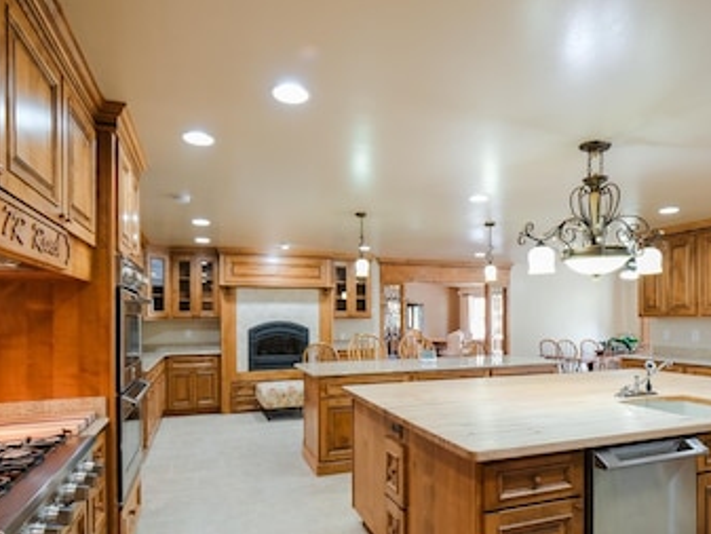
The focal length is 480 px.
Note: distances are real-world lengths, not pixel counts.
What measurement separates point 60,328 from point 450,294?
1096 centimetres

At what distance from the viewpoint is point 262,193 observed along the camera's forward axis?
4.14m

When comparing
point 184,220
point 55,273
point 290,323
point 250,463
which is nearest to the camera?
point 55,273

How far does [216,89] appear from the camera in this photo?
231 centimetres

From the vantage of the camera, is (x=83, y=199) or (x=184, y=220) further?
(x=184, y=220)

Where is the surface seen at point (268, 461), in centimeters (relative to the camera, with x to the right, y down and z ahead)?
(-82, 190, 449)

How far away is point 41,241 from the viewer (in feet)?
5.62

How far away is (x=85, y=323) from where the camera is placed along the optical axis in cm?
243

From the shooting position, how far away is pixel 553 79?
215cm

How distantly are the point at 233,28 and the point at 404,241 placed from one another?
4889mm

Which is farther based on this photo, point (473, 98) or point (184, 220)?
point (184, 220)

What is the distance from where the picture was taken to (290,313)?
292 inches

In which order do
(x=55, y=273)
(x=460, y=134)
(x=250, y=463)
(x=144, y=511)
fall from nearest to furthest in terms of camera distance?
(x=55, y=273), (x=460, y=134), (x=144, y=511), (x=250, y=463)

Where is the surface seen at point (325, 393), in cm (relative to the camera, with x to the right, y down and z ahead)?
(-25, 114, 416)

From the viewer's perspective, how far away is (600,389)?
3.01m

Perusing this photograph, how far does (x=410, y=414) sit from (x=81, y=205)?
5.85ft

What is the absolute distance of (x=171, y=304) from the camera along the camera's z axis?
7.19 m

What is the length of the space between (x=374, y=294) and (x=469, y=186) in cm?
447

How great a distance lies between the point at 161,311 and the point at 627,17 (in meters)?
6.79

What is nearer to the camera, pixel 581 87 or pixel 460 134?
pixel 581 87

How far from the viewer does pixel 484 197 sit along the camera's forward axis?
4171 mm

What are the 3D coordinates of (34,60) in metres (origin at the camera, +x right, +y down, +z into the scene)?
(-1.05, -0.67, 1.70)

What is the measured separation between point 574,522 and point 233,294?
6037 millimetres
